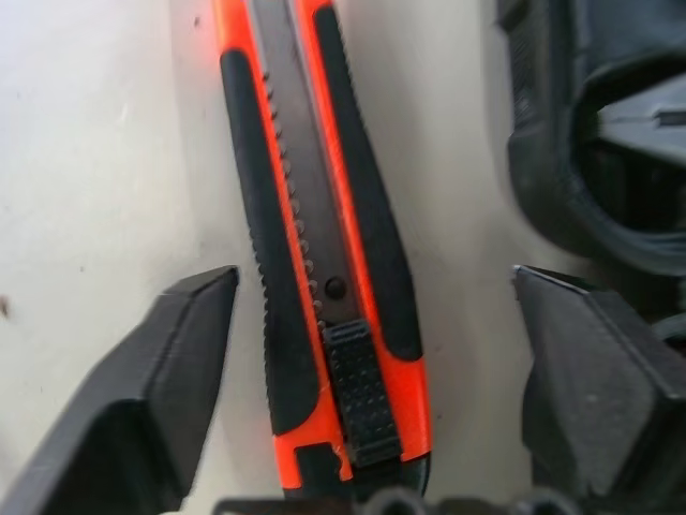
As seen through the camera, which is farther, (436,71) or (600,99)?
(436,71)

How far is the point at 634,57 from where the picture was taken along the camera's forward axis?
8.8 cm

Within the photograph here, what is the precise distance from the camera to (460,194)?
0.114m

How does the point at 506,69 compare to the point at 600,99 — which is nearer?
the point at 600,99

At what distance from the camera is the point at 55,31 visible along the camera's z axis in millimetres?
100

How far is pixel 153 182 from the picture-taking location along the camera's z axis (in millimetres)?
104

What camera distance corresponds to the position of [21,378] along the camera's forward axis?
99mm

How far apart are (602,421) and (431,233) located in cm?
5.9

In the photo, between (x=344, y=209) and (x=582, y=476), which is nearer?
(x=582, y=476)

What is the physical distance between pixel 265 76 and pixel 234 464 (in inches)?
3.67

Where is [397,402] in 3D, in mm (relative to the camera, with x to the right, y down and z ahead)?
(12, 33, 96)

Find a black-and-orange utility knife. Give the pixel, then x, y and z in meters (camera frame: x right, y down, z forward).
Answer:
(322, 246), at (-0.005, -0.003, 0.096)

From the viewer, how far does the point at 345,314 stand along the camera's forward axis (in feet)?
0.315

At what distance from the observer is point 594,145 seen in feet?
0.303

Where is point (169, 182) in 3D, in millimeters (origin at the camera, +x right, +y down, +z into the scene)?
(-43, -19, 105)

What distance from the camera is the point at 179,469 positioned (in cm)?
6.6

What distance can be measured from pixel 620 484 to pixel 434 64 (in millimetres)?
102
